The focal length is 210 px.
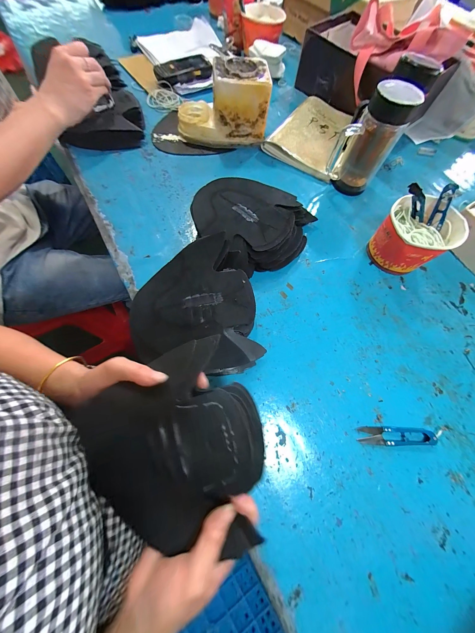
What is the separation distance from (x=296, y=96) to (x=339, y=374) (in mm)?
817

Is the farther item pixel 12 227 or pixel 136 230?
pixel 12 227

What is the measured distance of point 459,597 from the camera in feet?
0.793

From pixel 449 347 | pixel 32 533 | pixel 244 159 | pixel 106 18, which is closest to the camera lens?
pixel 32 533

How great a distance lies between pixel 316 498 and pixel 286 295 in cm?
28.4

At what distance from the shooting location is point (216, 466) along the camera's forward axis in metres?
0.193

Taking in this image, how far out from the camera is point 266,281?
0.378m

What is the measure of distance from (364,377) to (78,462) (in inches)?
14.63

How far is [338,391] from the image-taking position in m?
0.316

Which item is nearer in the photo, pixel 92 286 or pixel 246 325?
pixel 246 325

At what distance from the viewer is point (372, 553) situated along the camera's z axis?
25.0 cm

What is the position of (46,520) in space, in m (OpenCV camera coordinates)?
(-0.139, 0.149, 0.156)

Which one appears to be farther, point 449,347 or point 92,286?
point 92,286

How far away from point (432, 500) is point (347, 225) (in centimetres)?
45.8

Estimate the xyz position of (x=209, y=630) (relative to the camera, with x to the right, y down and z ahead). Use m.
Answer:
(-0.067, 0.763, 0.517)

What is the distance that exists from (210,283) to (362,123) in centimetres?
41.8

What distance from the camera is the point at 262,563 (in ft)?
0.789

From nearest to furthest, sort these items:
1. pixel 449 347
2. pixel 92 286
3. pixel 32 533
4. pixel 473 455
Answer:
1. pixel 32 533
2. pixel 473 455
3. pixel 449 347
4. pixel 92 286

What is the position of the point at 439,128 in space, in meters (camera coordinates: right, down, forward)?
(0.572, -0.532, 0.602)

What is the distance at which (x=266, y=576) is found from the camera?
23.7 centimetres

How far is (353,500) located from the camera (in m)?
0.269

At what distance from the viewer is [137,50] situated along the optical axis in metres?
0.673

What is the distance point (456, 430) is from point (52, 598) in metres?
0.468
